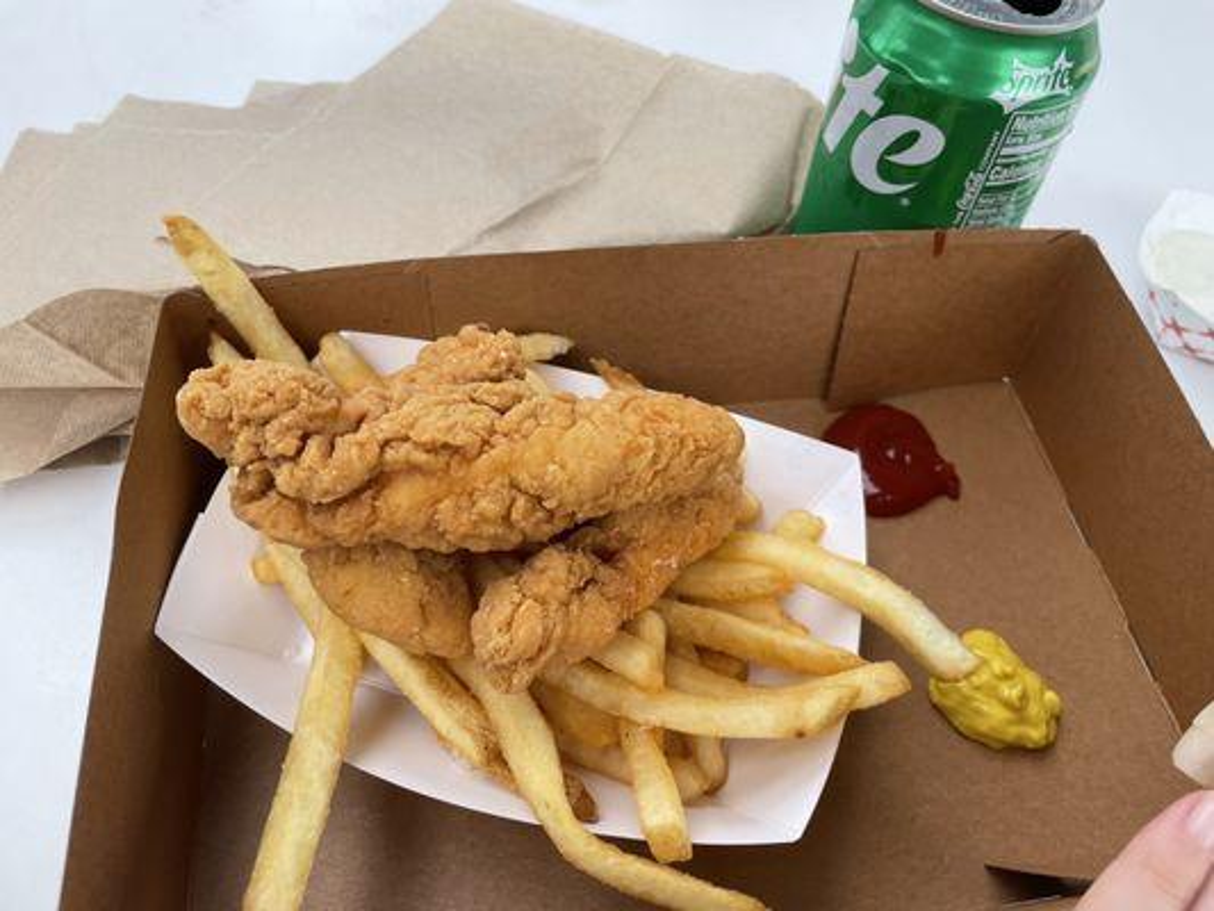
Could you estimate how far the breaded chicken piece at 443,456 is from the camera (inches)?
12.7 inches
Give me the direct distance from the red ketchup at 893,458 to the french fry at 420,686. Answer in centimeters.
15.6 centimeters
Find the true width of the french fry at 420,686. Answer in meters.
0.010 meters
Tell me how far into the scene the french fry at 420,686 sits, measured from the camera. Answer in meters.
0.343 meters
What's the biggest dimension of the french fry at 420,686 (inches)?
3.3 inches
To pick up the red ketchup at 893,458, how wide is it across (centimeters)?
2.5 centimeters
